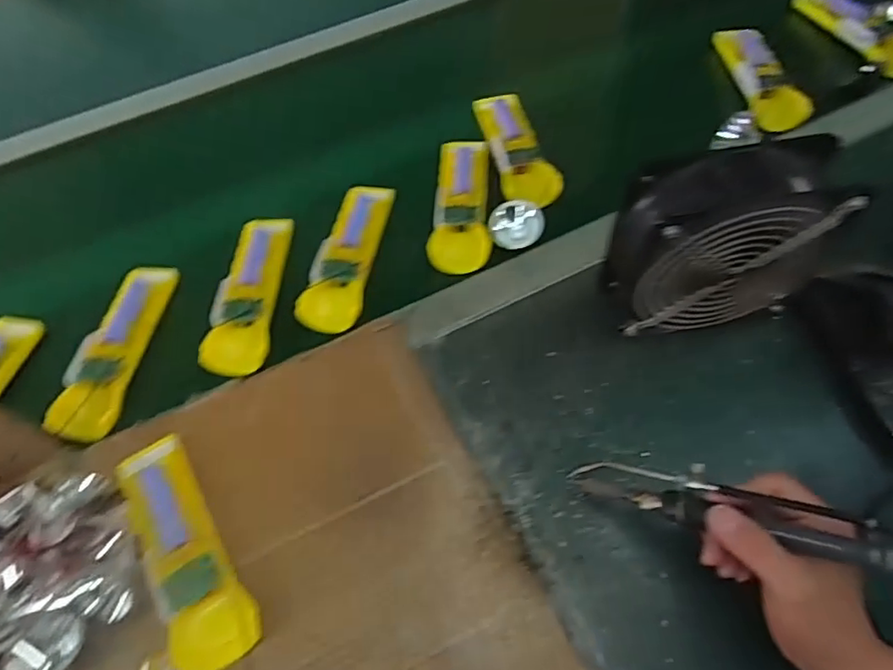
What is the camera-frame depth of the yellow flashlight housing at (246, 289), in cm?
53.2
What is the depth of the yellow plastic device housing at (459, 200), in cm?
56.5
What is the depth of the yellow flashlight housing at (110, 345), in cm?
51.1
